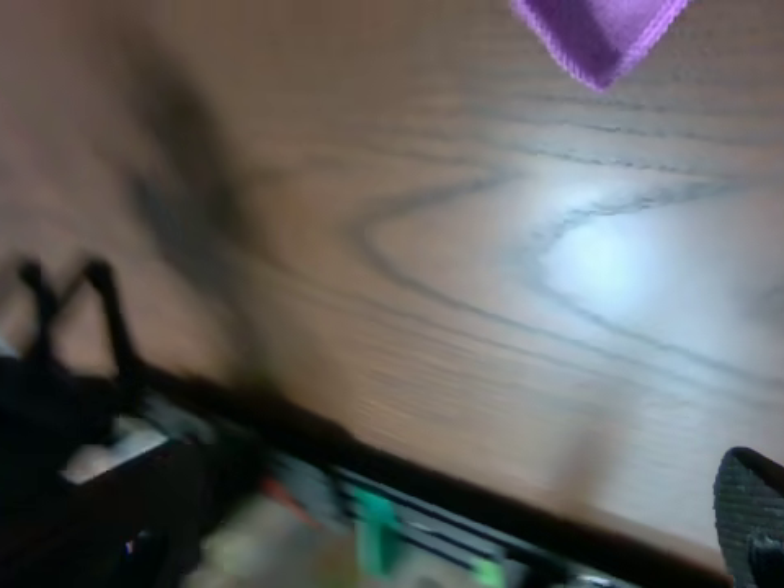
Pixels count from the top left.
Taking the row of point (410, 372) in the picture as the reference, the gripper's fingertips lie below it.
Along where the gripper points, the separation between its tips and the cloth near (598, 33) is 12.0cm.
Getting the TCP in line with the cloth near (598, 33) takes 4.6cm right and 7.6cm up.
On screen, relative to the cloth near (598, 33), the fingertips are lower.
